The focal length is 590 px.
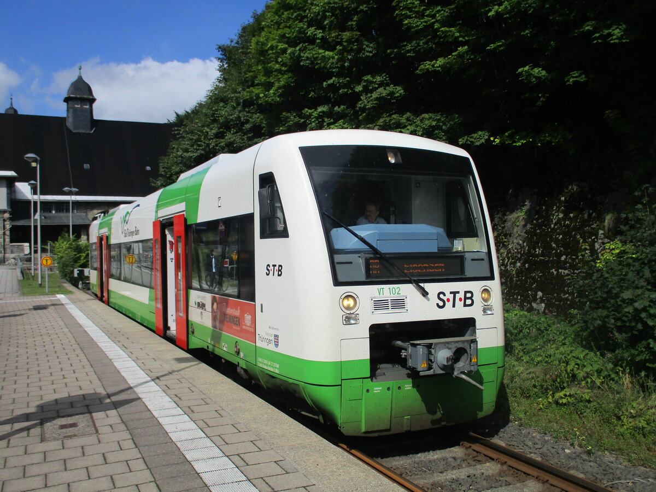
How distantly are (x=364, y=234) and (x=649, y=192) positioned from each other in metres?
6.34

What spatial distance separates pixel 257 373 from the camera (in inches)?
249

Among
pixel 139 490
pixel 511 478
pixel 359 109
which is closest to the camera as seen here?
pixel 139 490

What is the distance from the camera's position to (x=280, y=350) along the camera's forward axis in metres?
5.74

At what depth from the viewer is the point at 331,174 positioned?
223 inches

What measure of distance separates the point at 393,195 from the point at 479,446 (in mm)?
2535

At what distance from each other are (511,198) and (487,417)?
336 inches

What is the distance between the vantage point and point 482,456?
5391mm

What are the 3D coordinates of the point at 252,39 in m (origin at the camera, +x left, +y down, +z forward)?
(3.63, -9.93, 28.42)

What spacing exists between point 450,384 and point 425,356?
0.60 meters

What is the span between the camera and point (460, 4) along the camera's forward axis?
12.2 m

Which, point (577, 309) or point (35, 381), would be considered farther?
point (577, 309)

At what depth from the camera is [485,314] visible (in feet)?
19.1

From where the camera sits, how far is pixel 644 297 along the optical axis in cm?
679

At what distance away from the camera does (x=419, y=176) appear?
6.10 m

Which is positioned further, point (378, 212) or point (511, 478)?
point (378, 212)

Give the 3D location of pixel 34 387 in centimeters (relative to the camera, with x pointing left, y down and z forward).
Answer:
(365, 177, 737)

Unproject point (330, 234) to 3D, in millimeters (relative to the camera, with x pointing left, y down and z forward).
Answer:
(-22, -102, 5371)

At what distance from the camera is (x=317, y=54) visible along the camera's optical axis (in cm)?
1861

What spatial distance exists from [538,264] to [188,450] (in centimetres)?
977

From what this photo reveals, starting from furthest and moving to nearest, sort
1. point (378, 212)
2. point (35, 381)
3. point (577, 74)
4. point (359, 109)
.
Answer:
point (359, 109)
point (577, 74)
point (35, 381)
point (378, 212)

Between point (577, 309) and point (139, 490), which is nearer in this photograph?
point (139, 490)

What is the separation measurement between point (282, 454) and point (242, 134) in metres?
24.4
